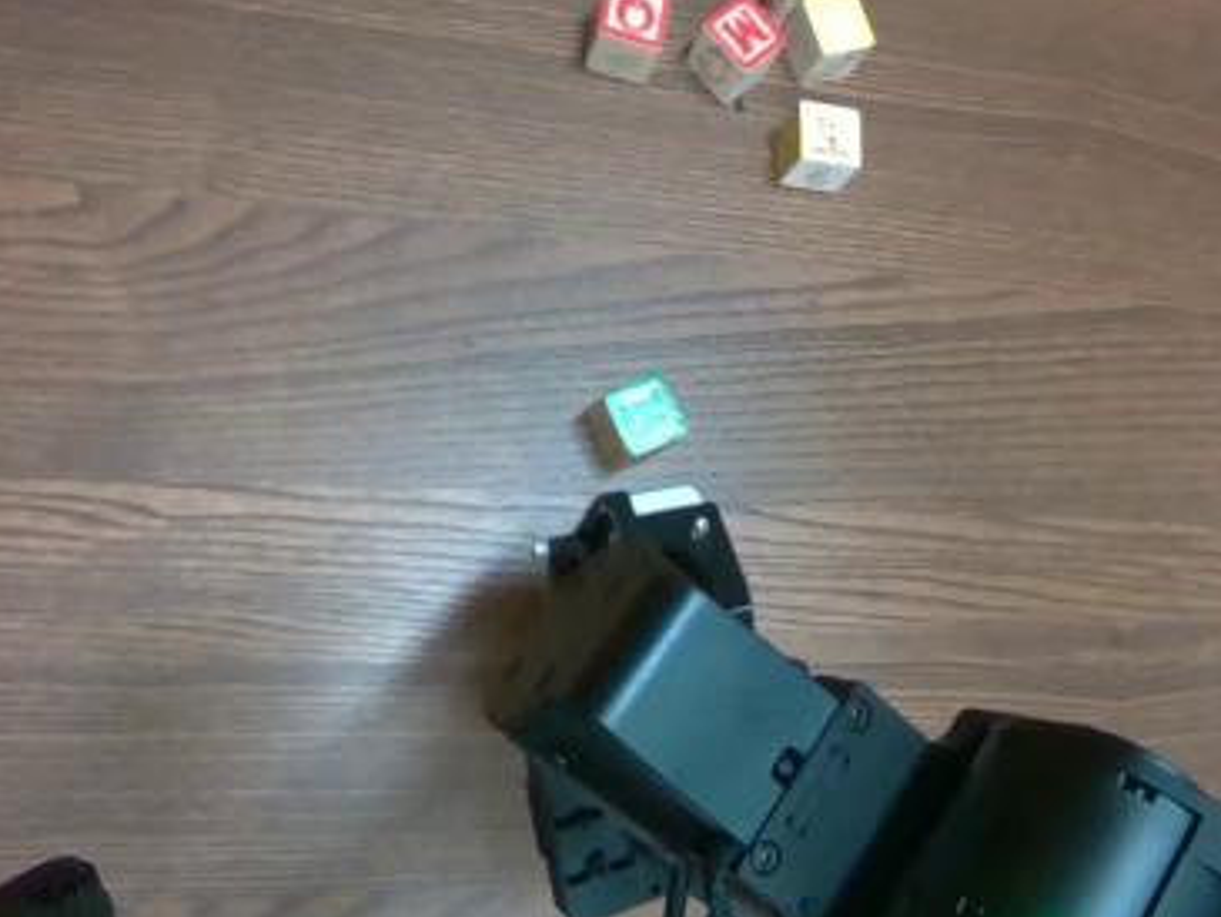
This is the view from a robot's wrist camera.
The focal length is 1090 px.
Can you tell how far the pale wooden block @ <821, 138> is from the camera, in centimetres?
=> 50
width of the pale wooden block @ <821, 138>, in centimetres?
=> 4
